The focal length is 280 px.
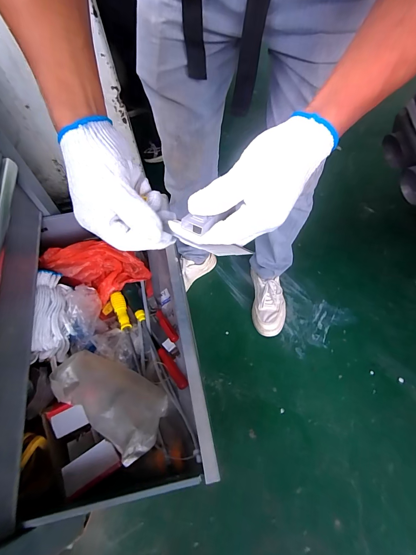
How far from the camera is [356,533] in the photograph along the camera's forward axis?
25.02 inches

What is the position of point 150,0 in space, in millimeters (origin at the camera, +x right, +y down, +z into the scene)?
(-84, -404, 408)

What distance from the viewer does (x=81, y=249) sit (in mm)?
634

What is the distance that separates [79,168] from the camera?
0.875ft

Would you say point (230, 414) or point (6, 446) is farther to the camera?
point (230, 414)

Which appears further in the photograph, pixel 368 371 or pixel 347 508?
pixel 368 371

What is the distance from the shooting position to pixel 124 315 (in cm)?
66.3

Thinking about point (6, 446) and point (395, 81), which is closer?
point (395, 81)

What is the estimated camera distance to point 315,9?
368 mm

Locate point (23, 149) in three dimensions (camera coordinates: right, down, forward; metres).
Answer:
(-0.577, -0.399, 0.877)

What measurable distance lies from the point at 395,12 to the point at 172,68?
34.3 centimetres

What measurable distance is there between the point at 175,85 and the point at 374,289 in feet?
2.854

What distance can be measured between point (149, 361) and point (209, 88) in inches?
21.97

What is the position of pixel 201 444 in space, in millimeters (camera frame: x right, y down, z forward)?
(-9, 257, 431)

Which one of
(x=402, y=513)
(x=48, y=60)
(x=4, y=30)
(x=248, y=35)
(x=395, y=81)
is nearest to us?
(x=395, y=81)

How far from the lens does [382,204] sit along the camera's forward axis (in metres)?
1.134

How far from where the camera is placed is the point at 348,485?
2.247ft

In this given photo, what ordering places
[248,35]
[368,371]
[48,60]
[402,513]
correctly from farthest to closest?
[368,371], [402,513], [248,35], [48,60]

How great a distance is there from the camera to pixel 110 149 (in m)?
0.266

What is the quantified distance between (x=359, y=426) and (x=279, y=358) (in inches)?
10.28

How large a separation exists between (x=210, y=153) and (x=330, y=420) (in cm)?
74.8

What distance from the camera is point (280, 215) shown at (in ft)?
0.853

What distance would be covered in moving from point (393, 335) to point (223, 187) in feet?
2.894
